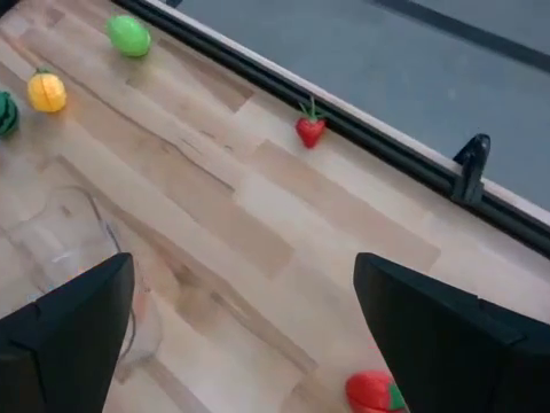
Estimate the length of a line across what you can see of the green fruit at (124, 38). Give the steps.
Real span ≈ 4.7 cm
Edge pixels: (115, 48), (140, 23)
Apparent span = √((140 − 115)² + (48 − 23)²) = 35 px
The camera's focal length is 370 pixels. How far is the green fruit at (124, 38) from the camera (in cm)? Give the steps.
Depth = focal length × real span ÷ apparent span = 370 × 4.7 ÷ 35 = 49.7 cm
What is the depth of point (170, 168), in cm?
45.7
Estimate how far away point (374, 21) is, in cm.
159.4
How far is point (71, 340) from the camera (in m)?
0.068
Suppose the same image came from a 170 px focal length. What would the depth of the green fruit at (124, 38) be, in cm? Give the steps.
Depth = focal length × real span ÷ apparent span = 170 × 4.7 ÷ 35 = 22.8 cm
